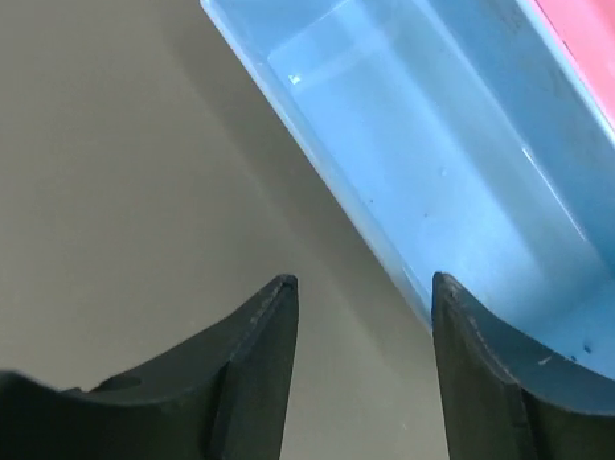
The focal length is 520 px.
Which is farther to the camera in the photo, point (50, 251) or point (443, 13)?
point (50, 251)

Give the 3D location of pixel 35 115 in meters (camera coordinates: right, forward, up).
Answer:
(-0.111, 0.221, 0.047)

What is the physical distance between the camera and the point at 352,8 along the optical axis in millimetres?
206

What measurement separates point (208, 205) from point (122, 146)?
4.3 cm

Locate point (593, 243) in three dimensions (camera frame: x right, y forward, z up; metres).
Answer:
(0.117, 0.201, -0.006)

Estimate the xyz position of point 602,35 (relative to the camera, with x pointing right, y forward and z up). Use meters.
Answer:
(0.121, 0.198, 0.080)

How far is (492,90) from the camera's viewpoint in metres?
0.200

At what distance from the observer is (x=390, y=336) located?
21.3 cm

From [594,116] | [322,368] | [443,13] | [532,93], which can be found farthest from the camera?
[322,368]

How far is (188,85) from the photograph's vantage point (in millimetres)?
216

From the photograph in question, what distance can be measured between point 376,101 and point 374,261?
0.065 meters

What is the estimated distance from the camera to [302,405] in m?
0.219

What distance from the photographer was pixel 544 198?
0.202m

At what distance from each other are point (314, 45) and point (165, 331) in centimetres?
13.2

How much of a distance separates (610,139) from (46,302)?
21.9 cm

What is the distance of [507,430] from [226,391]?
41mm

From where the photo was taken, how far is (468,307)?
4.39 inches

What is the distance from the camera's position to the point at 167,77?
21.6 cm

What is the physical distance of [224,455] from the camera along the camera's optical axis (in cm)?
7.8

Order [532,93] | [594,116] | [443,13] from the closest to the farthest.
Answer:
[594,116] → [532,93] → [443,13]

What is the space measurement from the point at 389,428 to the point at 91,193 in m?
0.158

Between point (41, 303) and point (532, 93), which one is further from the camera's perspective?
point (41, 303)
